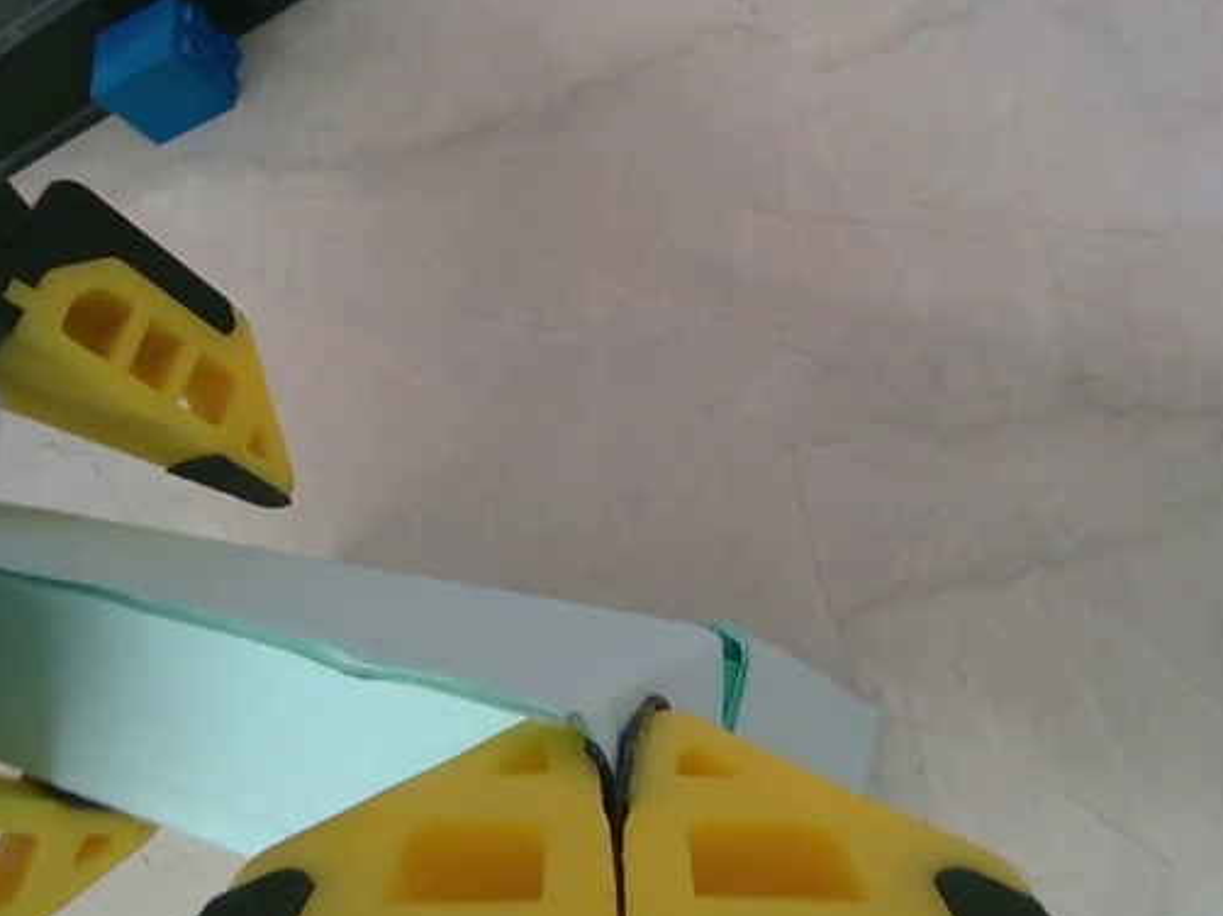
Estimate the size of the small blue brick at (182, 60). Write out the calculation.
Actual size ≈ 5.2 cm
Opposite edges: (104, 106), (228, 33)
Apparent size = sqrt((228 - 104)^2 + (106 - 33)^2) = 144 px
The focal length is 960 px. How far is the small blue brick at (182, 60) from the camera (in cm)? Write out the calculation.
Depth = focal length * actual size / apparent size = 960 * 5.2 / 144 = 34.7 cm
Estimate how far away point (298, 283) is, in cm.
31.2
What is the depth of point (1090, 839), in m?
0.175
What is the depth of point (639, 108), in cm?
27.9
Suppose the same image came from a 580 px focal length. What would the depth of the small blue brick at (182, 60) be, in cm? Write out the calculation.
Depth = focal length * actual size / apparent size = 580 * 5.2 / 144 = 20.9 cm
